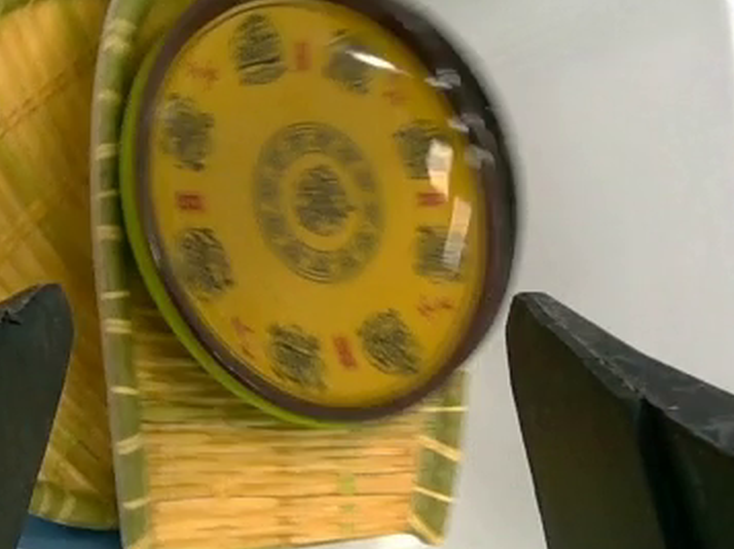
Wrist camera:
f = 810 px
**Question:** Can you tell how far the surface at [68, 377] is from the camera? A rough figure will do.
**Answer:** It's about 0.23 m away.

**Question:** What's the distance from my viewpoint to the gold-amber patterned plate near [325, 200]? A rough figure will do.
**Answer:** That's 0.27 m.

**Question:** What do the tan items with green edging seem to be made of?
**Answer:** They seem to be made of woven bamboo or straw.

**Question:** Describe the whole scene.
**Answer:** A round yellow plate with a dark rim and rings of dark and red markings sits over a woven mat or tray with green edging. Another woven piece is partly visible on the left, and a pale surface is on the right. Two dark gripper jaws reach in from the left and right edges.

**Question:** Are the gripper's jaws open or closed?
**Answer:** Open

